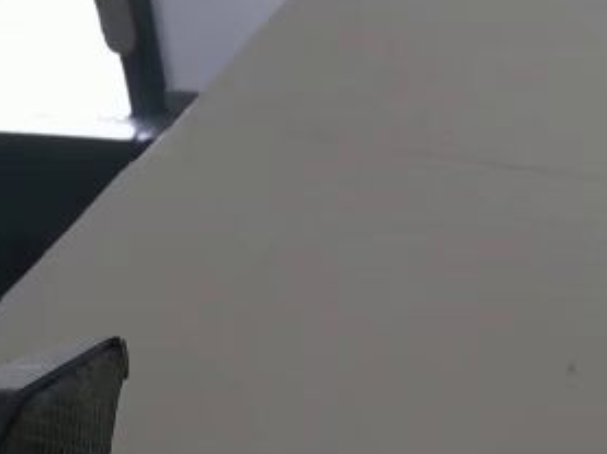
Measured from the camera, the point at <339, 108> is 362mm away.
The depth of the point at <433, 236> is 280mm.
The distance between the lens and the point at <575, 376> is 218mm.
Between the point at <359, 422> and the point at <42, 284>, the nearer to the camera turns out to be the point at <359, 422>.
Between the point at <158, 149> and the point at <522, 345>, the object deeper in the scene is the point at <158, 149>.
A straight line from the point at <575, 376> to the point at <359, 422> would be 58mm long.
